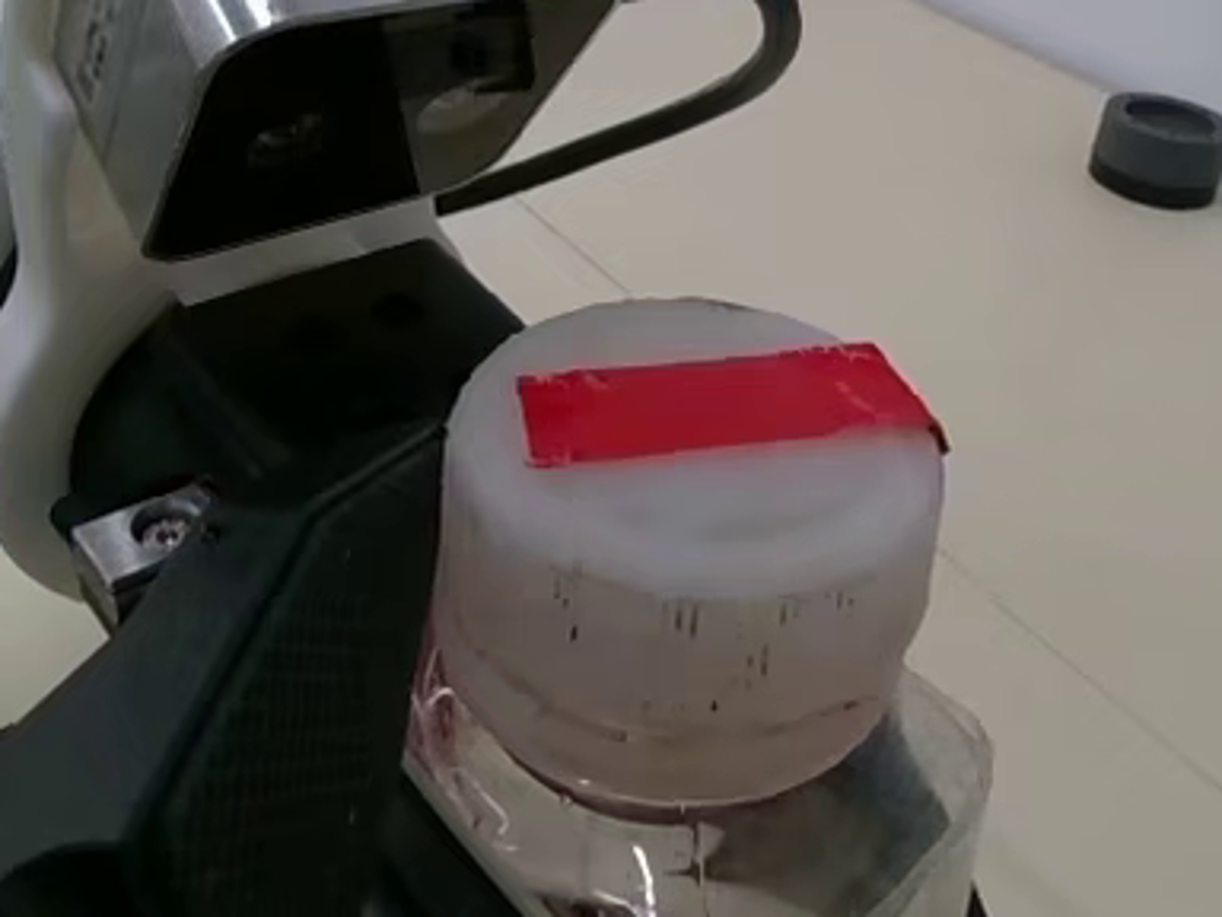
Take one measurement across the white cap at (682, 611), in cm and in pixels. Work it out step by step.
Actual size ≈ 4.5 cm
Endpoints: (667, 804), (708, 303)
Size in pixels = √((708 − 667)² + (804 − 303)²) = 503 px
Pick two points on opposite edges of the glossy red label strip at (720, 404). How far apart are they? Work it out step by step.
Actual size ≈ 3.4 cm
Endpoints: (524, 414), (918, 394)
Size in pixels = √((918 − 524)² + (414 − 394)²) = 395 px
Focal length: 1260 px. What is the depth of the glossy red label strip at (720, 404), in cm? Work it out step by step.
Depth = focal length × actual size ÷ size in pixels = 1260 × 3.4 ÷ 395 = 10.8 cm
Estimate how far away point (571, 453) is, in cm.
9.9
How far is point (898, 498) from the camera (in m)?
0.10
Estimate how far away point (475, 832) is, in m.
0.11
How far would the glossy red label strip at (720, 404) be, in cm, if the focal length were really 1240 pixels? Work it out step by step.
Depth = focal length × actual size ÷ size in pixels = 1240 × 3.4 ÷ 395 = 10.7 cm
